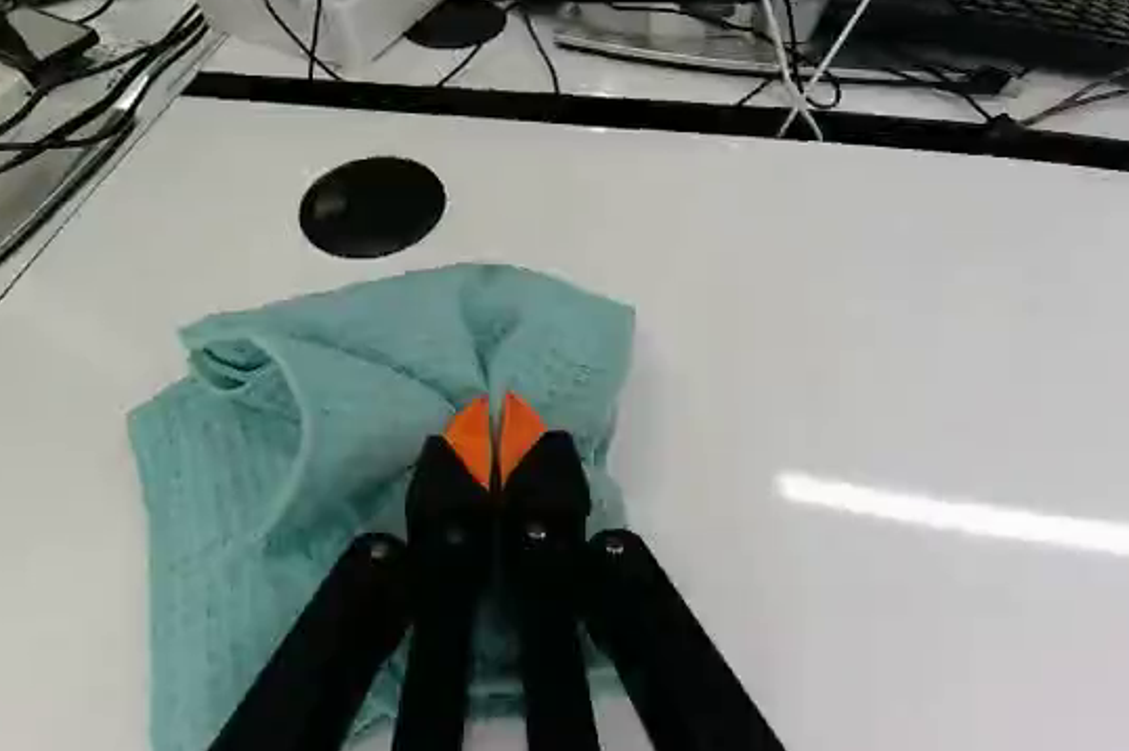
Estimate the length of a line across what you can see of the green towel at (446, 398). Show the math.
Real size ≈ 21.3 cm
Opposite edges: (149, 578), (609, 301)
Size in the image = √((609 − 149)² + (578 − 301)²) = 537 px
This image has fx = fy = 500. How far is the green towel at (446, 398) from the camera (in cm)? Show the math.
Distance = focal length × real size ÷ size in the image = 500 × 21.3 ÷ 537 = 19.8 cm
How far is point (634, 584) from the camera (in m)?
0.113
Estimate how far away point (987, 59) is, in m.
0.336
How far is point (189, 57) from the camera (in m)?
0.479
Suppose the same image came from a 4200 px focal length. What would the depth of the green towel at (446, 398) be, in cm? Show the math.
Distance = focal length × real size ÷ size in the image = 4200 × 21.3 ÷ 537 = 166.6 cm
